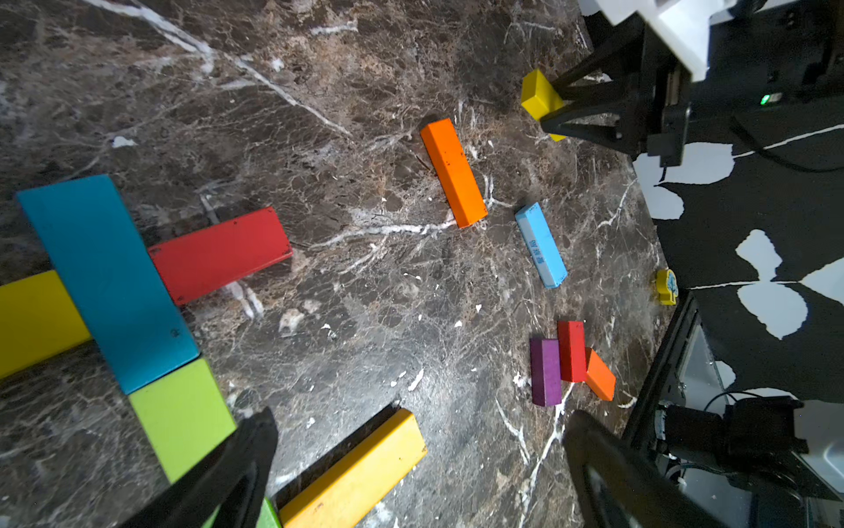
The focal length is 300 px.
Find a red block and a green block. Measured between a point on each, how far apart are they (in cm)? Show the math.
Red block: pixel (219, 253), depth ≈ 15.5 cm
Green block: pixel (183, 416), depth ≈ 13.8 cm
Gap in the image plane ≈ 7.2 cm
Depth gap = 15.5 − 13.8 = 1.7 cm
Total distance = √(gap in the image plane² + depth gap²) = √(7.2² + 1.7²) = 7.4 cm
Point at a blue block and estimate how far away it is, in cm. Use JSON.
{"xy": [107, 278], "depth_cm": 13.0}
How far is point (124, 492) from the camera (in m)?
0.134
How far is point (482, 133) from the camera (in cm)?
31.1
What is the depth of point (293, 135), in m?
0.201
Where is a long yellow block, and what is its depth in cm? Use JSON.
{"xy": [352, 471], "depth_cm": 17.6}
